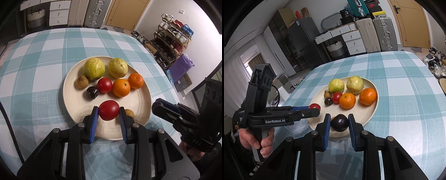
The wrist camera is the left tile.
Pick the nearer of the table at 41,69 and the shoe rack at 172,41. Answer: table
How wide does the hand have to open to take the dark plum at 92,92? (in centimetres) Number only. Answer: 2.4
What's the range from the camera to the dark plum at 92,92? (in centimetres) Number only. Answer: 15.7
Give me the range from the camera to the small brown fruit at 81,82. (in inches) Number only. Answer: 6.2
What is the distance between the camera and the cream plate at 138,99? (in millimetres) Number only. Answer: 206
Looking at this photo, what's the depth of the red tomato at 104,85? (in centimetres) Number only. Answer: 16.8
